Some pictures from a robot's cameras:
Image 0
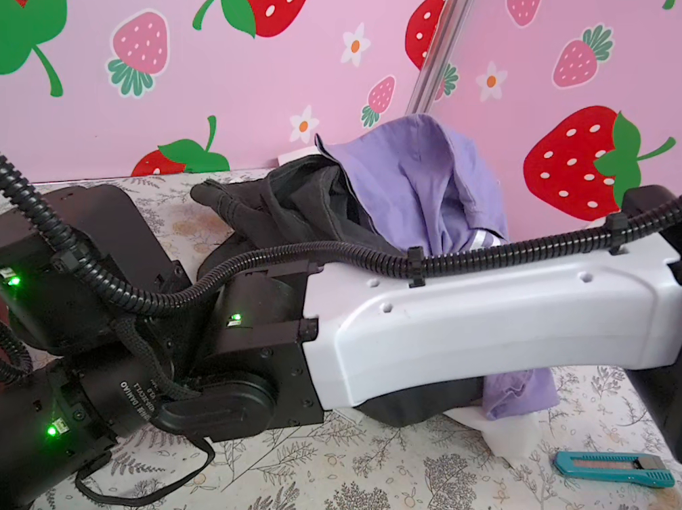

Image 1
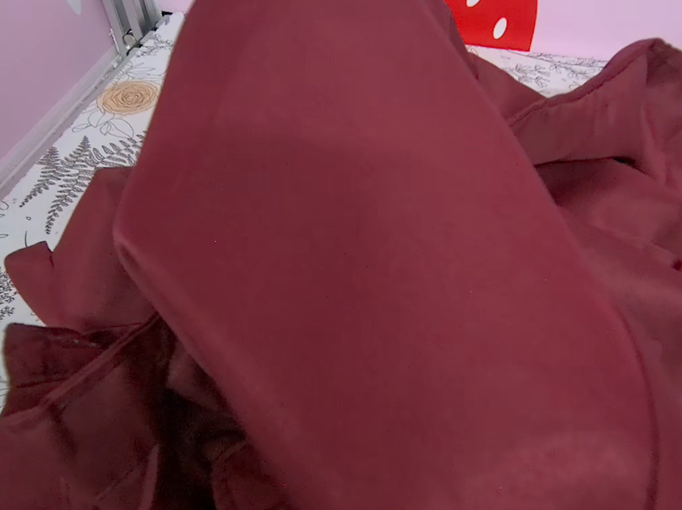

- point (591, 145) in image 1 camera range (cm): 20.2
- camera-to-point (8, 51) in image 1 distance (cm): 33.1
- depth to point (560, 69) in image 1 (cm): 33.7
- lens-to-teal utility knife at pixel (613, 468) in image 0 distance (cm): 43.7
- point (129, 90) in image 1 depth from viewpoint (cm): 33.4
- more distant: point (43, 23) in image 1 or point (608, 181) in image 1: point (43, 23) in image 1
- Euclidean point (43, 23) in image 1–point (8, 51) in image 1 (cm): 4.0
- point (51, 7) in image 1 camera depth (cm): 36.4
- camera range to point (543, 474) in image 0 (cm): 41.8
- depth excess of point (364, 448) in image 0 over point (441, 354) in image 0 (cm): 19.4
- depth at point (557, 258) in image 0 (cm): 19.3
